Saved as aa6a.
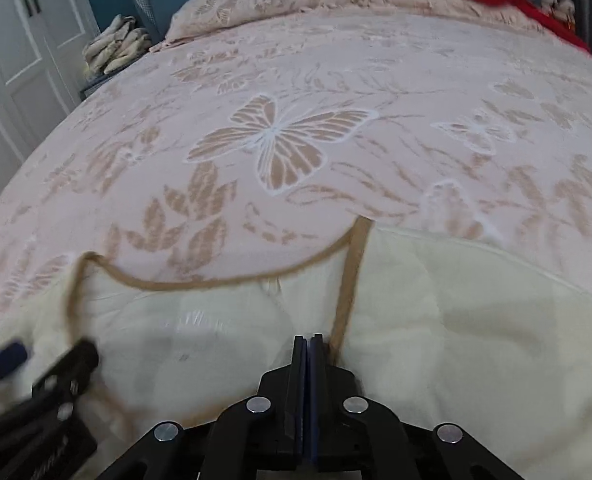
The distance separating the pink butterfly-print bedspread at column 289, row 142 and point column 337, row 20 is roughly 61.3 centimetres.
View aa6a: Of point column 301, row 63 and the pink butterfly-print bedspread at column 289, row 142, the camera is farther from point column 301, row 63.
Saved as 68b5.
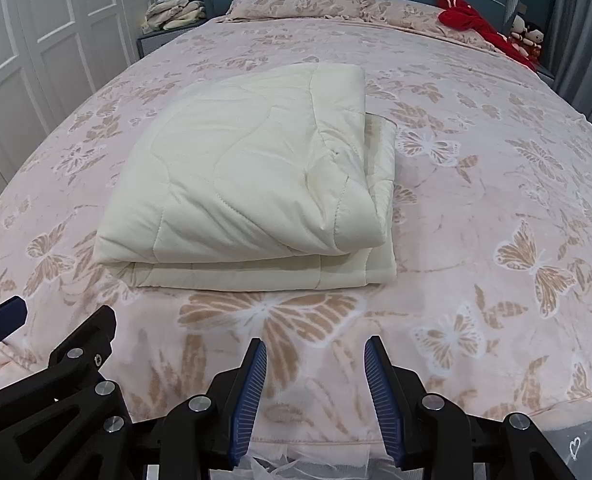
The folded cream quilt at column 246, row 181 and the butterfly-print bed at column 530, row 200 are 40.9 centimetres apart.
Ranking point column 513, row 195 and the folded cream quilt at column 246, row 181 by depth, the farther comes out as point column 513, row 195.
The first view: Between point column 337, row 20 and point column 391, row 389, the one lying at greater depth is point column 337, row 20.
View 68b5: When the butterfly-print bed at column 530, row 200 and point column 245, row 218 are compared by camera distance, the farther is the butterfly-print bed at column 530, row 200.
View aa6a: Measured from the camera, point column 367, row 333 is 11.8 centimetres away.
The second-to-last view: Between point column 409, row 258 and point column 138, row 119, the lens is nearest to point column 409, row 258.
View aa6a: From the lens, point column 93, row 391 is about 12.0 centimetres away.
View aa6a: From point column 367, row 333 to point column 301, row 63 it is 37.3 centimetres.
